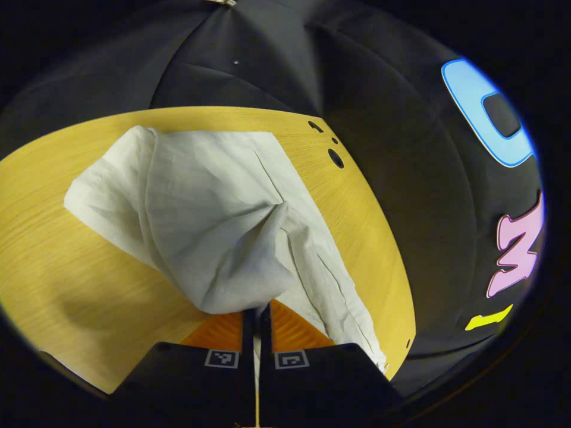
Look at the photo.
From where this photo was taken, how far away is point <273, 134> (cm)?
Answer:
27.4 cm
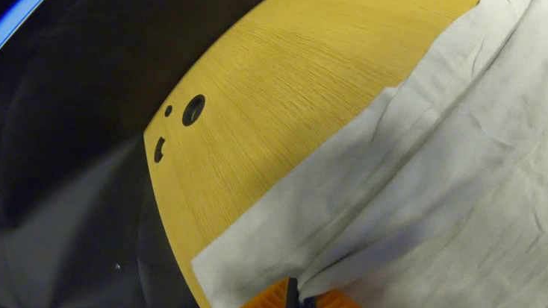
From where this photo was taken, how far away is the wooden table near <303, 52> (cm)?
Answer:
24.8 cm
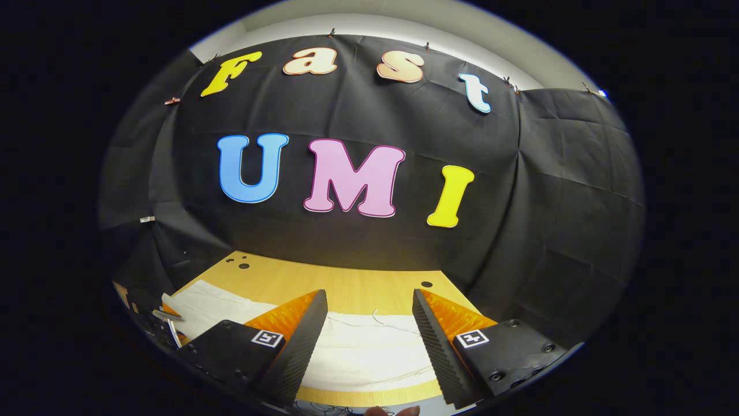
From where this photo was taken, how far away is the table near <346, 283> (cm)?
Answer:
64.6 cm
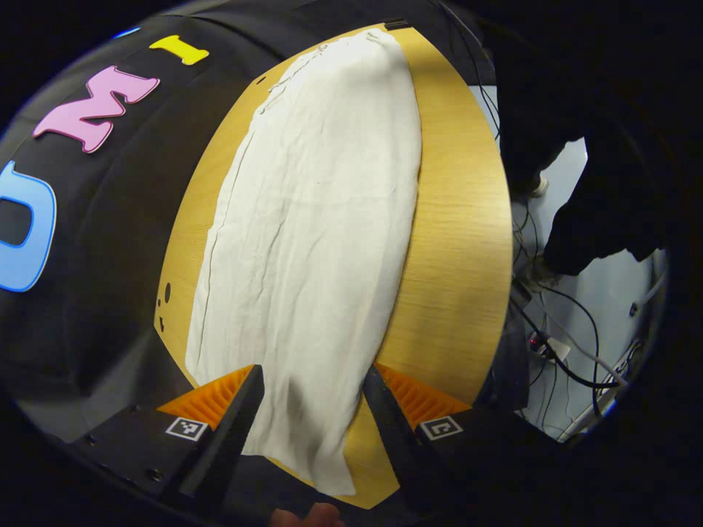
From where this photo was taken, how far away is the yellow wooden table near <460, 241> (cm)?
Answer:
14.0 cm
